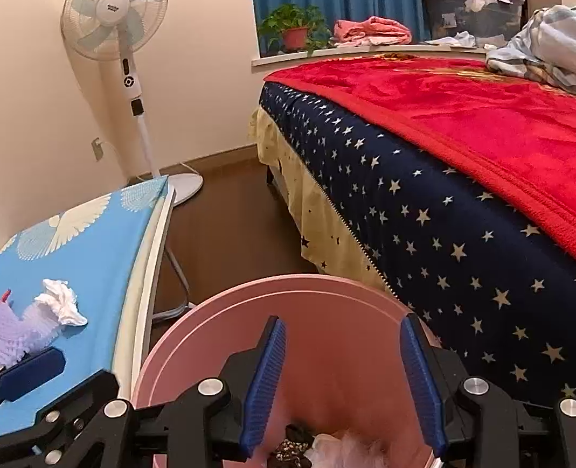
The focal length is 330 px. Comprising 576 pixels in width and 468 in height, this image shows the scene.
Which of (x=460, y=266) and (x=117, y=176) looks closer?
(x=460, y=266)

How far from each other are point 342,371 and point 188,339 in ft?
0.56

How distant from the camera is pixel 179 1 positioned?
121.2 cm

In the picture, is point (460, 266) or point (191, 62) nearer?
point (460, 266)

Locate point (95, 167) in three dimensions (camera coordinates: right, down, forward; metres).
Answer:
(-0.820, -0.277, 1.205)

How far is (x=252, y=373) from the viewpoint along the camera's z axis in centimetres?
8.6

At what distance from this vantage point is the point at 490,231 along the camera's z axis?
0.15 m

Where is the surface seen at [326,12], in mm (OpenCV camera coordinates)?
(202, -1512, 1890)

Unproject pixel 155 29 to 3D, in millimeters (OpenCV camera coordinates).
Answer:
(-563, -808, 1069)

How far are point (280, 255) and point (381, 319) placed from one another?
0.70 m

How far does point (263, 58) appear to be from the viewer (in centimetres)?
144.7

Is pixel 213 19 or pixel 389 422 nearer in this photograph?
pixel 389 422

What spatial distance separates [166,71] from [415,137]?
58.79 inches

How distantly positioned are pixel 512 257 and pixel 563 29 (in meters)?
0.68

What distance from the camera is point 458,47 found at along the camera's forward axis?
154.6 centimetres

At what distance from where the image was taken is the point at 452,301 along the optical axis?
0.628 feet

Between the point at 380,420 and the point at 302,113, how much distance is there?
43.6cm

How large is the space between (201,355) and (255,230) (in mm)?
827

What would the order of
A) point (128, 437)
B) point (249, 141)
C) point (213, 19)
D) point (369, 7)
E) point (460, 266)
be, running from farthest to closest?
point (369, 7) > point (249, 141) > point (213, 19) > point (460, 266) > point (128, 437)

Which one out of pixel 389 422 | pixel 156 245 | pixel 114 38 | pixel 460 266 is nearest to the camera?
pixel 460 266

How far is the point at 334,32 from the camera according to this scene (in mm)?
1764

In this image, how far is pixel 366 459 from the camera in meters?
0.36

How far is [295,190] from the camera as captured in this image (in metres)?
0.59
